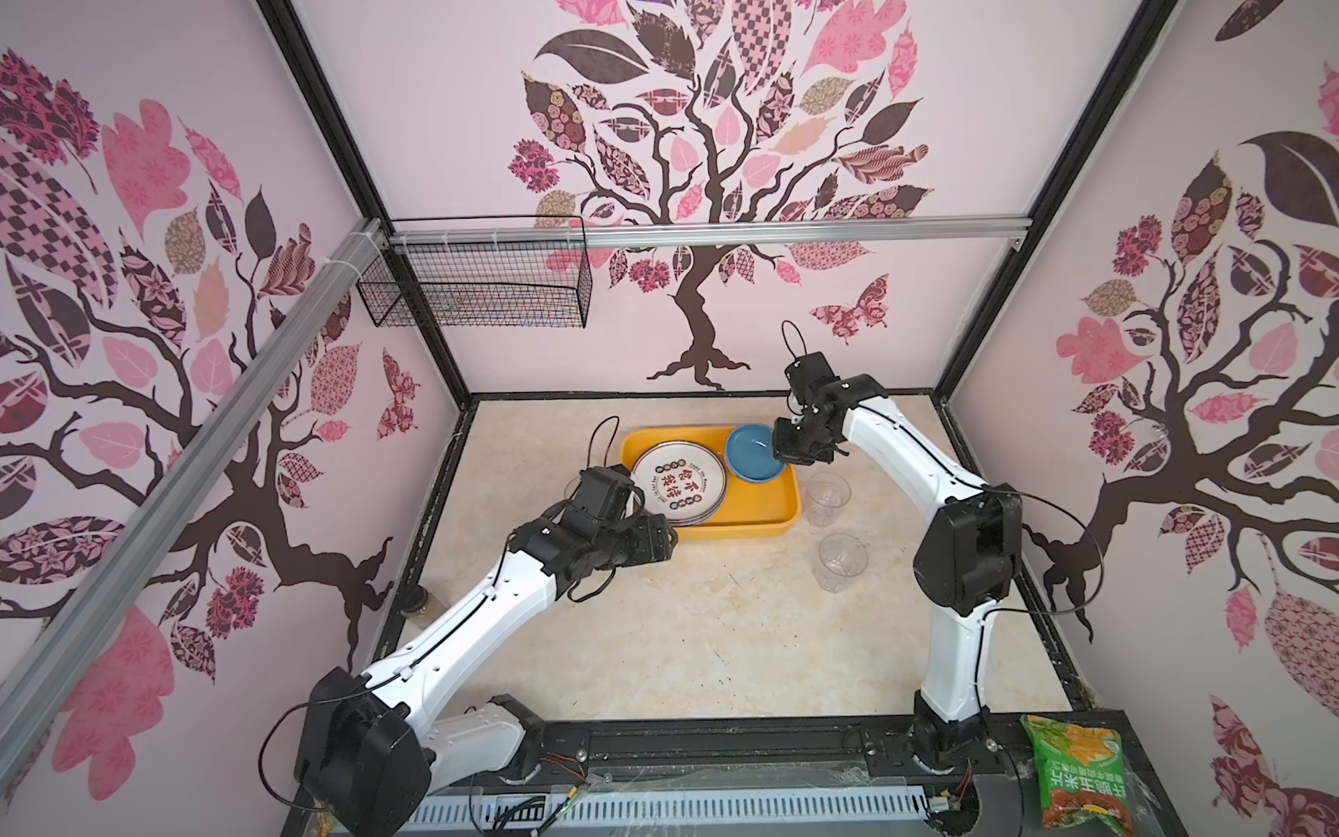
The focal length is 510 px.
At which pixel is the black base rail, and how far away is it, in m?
(752, 755), 0.770 m
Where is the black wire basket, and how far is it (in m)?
(523, 284), 0.811 m
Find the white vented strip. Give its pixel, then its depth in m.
(432, 812), 0.720 m
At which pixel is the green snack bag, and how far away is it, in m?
(1081, 770), 0.704 m
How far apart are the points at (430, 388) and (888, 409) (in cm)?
97.8
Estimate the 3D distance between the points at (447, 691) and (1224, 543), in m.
0.912
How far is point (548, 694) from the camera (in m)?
0.823
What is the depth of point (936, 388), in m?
1.261
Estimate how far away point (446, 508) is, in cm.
105.5
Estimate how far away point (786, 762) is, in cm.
75.0
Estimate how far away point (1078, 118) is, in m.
0.809
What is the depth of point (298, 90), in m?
0.740
